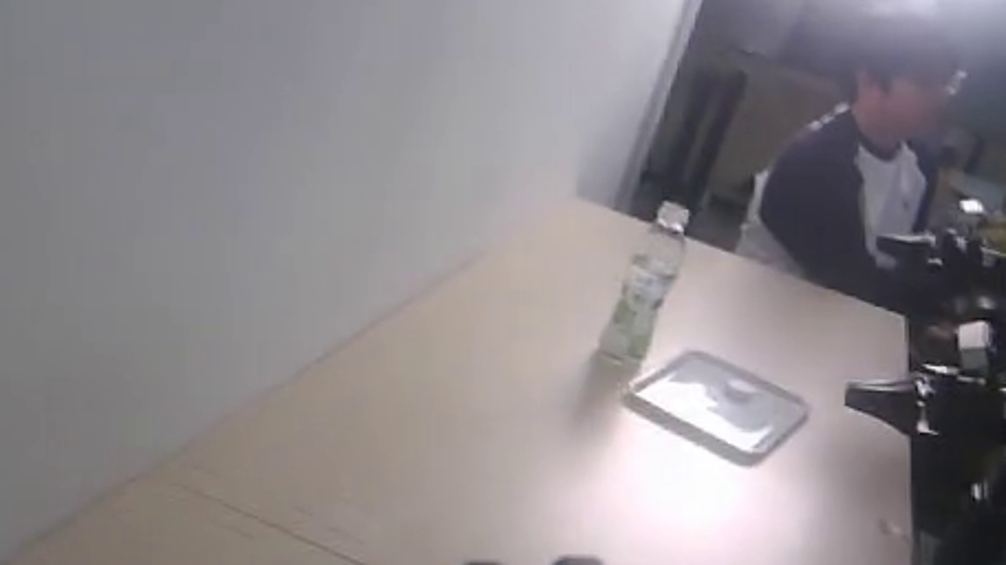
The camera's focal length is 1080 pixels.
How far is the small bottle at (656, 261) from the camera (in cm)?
135.8
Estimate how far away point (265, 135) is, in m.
0.834
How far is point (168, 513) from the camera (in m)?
0.894
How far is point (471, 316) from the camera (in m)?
1.400
